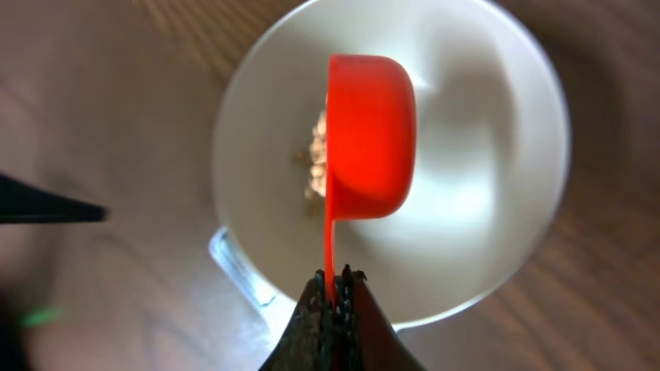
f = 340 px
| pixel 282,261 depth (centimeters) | 18.1 |
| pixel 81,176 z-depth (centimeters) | 36.8 |
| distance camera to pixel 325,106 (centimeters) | 22.9 |
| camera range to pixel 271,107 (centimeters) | 20.4 |
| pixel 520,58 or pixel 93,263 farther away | pixel 93,263 |
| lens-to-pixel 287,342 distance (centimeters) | 6.5 |
